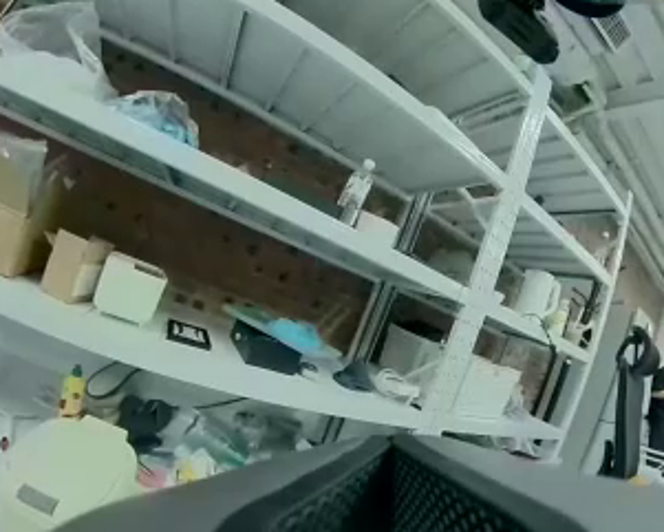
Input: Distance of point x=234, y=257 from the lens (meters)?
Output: Roughly 1.32 meters
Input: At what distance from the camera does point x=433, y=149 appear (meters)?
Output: Roughly 1.03 meters
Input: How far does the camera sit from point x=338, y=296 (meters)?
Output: Roughly 1.49 meters
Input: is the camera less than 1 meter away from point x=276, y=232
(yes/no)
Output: No
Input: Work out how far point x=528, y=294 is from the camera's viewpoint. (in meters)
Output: Roughly 1.31 meters
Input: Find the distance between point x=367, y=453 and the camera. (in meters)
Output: Roughly 0.10 meters
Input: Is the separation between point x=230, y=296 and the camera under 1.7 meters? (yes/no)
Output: Yes
